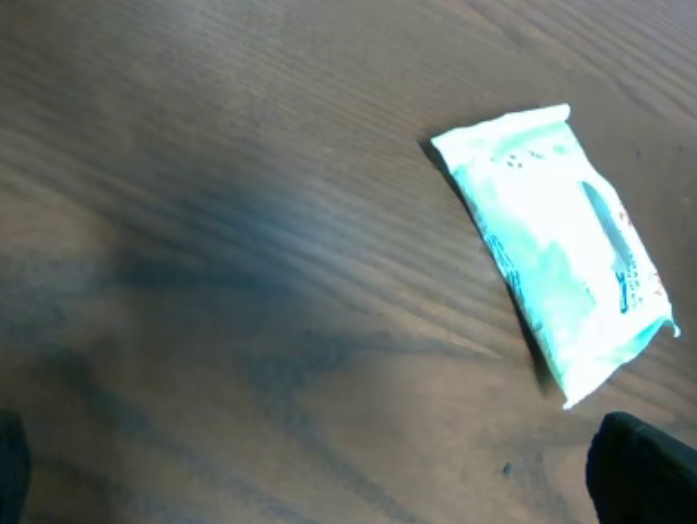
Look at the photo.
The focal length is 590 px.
What's the depth to the white wipes pack?
24.4cm

In this picture, the white wipes pack is left of the gripper or right?
Right

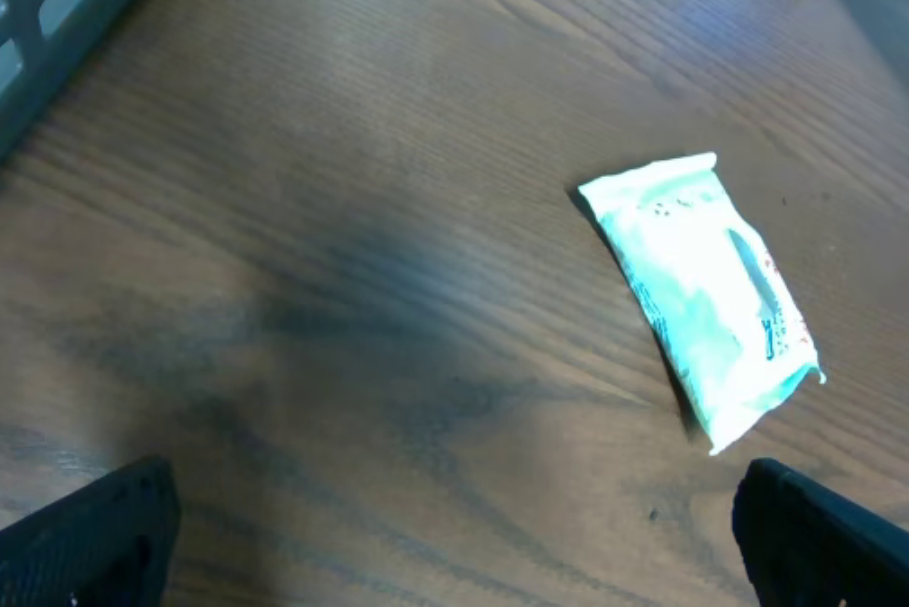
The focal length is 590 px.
What's the depth to the white wipes pack?
24.6cm

In this picture, the white wipes pack is left of the gripper or right?
Right

